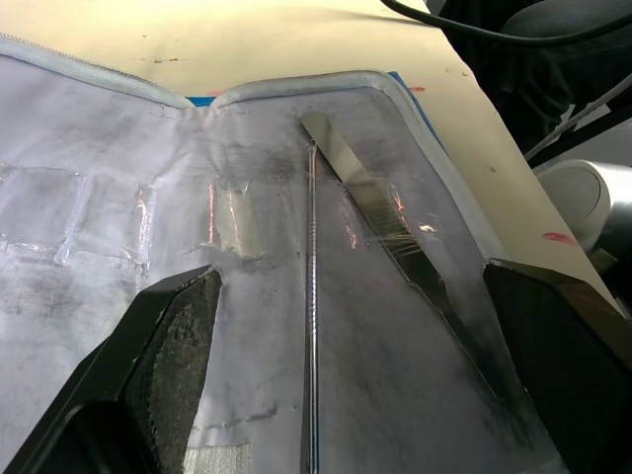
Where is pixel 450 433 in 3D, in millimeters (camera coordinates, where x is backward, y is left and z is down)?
(-79, -27, 40)

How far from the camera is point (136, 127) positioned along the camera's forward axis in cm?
13.8

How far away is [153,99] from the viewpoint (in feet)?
0.503

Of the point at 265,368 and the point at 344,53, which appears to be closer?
the point at 265,368

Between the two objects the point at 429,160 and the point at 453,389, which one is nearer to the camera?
the point at 453,389

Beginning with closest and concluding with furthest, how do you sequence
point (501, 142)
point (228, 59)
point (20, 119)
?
1. point (20, 119)
2. point (501, 142)
3. point (228, 59)

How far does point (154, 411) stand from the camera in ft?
0.202

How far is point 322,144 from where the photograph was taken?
0.139 metres

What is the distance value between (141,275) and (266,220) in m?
0.036

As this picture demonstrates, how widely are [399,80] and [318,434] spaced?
0.155 m

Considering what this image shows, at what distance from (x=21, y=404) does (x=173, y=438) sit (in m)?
0.034

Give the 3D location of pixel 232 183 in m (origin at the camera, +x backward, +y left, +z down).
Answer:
(-0.125, 0.027, -0.016)

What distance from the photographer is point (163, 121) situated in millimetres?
145

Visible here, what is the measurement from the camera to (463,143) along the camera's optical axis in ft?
0.491

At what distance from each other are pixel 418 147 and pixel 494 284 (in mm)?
64

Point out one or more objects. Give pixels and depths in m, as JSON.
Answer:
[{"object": "thin straight probe", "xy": [311, 297], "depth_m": 0.100}, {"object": "flat blade-like instrument", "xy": [380, 212], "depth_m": 0.119}]

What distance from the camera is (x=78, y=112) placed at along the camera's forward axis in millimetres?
135

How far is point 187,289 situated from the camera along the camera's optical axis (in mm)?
77
